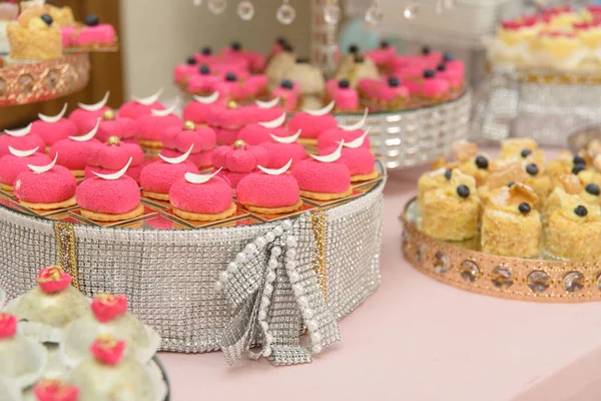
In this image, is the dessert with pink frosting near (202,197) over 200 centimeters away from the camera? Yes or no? no
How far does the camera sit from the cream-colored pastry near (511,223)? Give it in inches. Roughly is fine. 40 inches
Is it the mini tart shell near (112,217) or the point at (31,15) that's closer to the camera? the mini tart shell near (112,217)
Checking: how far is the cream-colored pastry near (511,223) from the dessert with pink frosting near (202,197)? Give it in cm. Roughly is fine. 27 centimeters
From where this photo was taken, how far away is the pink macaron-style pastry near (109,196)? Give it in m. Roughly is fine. 0.89 meters
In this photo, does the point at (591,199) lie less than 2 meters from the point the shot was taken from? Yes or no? yes
